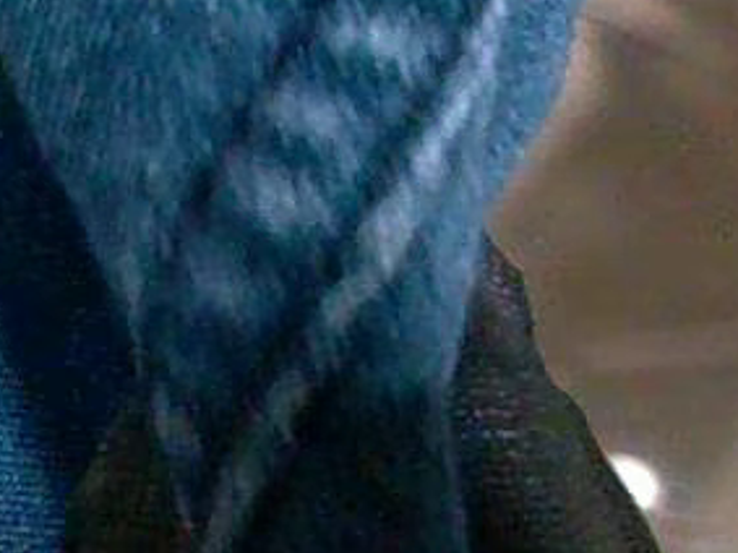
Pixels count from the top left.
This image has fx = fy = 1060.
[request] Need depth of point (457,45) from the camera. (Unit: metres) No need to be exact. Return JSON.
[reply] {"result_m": 0.06}
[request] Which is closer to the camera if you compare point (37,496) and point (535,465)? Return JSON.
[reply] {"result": "point (535,465)"}
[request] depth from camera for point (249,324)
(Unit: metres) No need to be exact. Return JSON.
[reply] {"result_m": 0.06}
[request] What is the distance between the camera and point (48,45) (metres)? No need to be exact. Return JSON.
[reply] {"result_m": 0.06}
